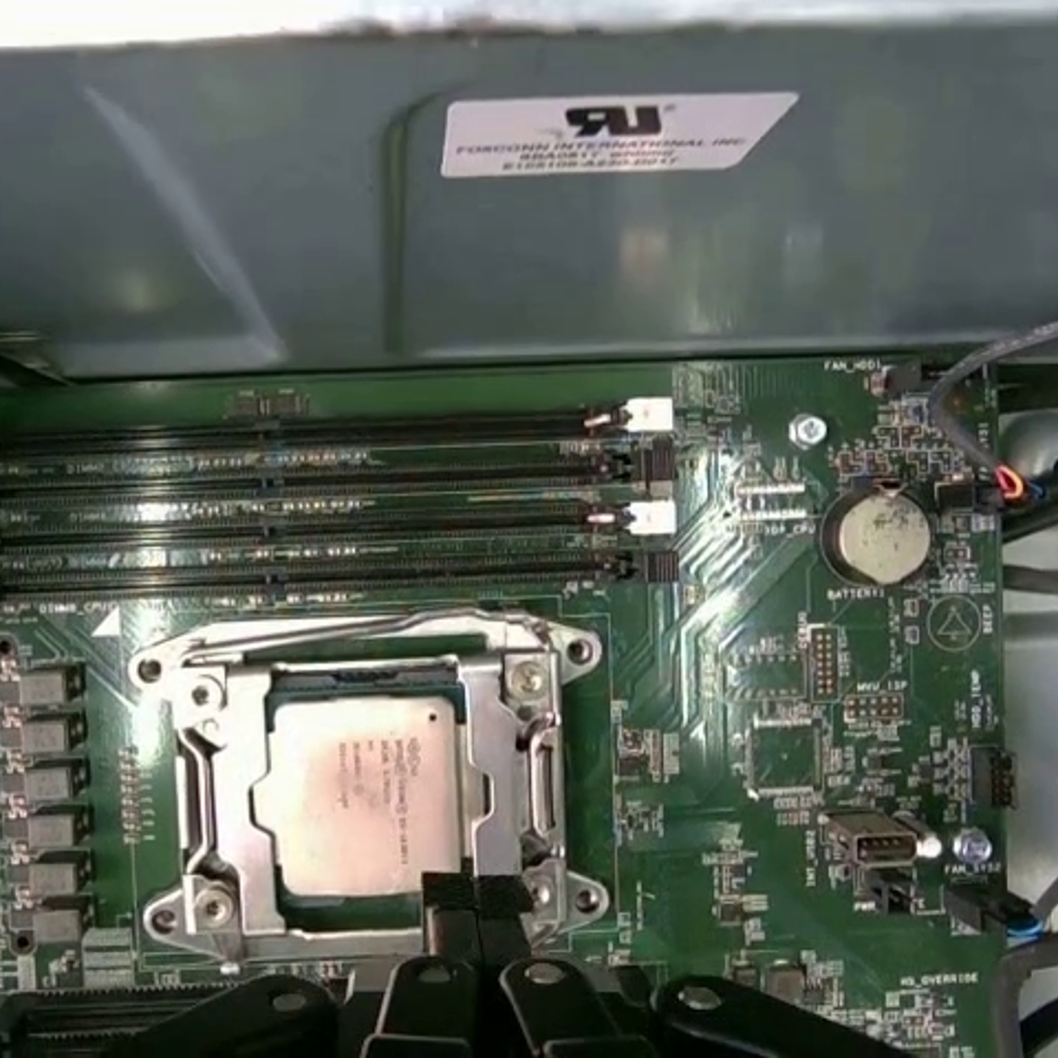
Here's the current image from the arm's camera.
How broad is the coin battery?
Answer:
0.9 in
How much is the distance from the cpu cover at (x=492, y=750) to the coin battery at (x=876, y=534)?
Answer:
3.7 in
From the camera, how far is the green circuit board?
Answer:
7.6 in
